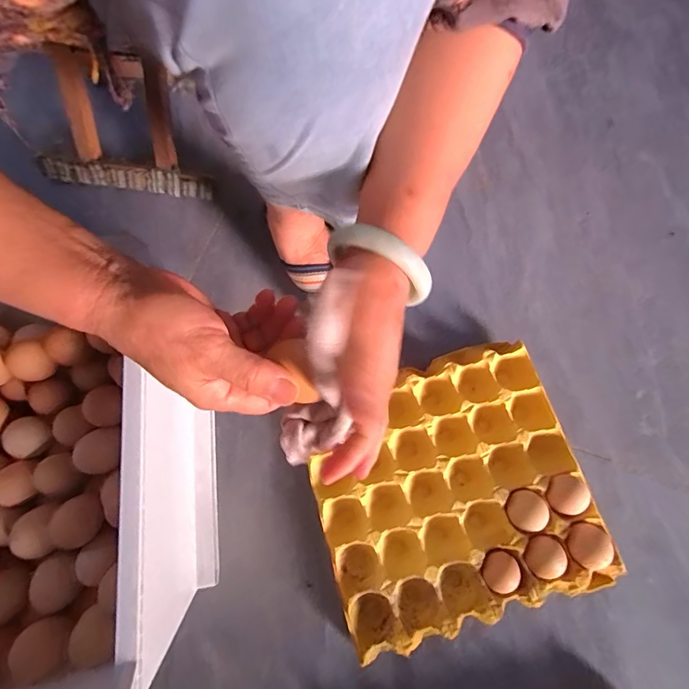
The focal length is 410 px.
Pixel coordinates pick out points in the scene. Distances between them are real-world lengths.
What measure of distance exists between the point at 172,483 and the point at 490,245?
48.6 cm

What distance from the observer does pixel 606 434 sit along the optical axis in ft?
1.646

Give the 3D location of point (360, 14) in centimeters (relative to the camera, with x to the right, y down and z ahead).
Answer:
(0.6, -12.1, 15.2)

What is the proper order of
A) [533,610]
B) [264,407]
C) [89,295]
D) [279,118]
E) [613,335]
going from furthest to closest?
[613,335] > [533,610] > [264,407] > [89,295] > [279,118]

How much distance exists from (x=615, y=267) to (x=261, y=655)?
650 millimetres

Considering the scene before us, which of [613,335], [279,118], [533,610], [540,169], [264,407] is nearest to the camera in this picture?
[279,118]

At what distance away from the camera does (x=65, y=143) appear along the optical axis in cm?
64.8

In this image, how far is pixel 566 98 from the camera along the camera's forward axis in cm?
65.0

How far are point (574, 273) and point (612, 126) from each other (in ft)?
0.870

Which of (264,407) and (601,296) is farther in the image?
(601,296)

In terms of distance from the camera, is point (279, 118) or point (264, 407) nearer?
point (279, 118)

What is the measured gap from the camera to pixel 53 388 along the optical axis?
425 millimetres

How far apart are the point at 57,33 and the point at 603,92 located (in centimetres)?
73.2

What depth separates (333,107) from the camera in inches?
7.75

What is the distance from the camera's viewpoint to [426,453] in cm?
47.3

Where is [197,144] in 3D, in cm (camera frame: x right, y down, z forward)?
(-22.9, -31.1, 64.3)

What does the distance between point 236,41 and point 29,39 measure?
0.187m

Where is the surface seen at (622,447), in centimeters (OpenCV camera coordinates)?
(33.6, 12.5, 49.7)

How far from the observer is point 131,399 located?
0.324 m

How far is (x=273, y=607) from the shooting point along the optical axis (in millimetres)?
449

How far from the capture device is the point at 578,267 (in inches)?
22.49

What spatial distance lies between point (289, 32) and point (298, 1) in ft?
0.035

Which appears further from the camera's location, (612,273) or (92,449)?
(612,273)
